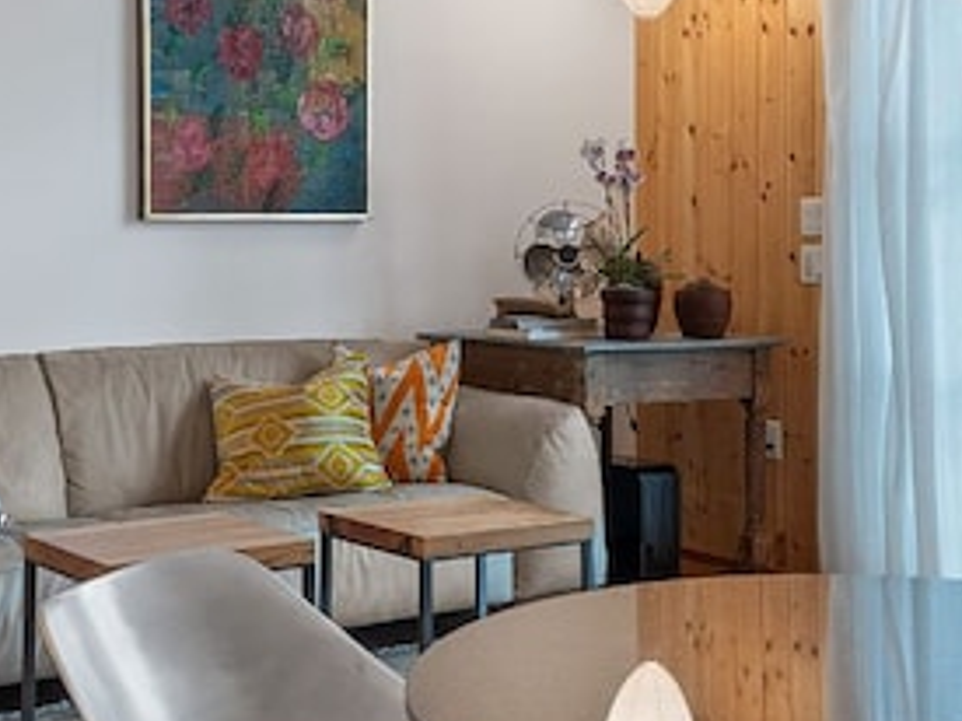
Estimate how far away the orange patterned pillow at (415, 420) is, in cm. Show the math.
Opposite edges: (428, 342), (428, 483)
Actual size ≈ 37.5 cm
Apparent size = 483 − 342 = 141 px
Focal length ≈ 1770 px
Depth = focal length × actual size ÷ apparent size = 1770 × 37.5 ÷ 141 = 470.7 cm
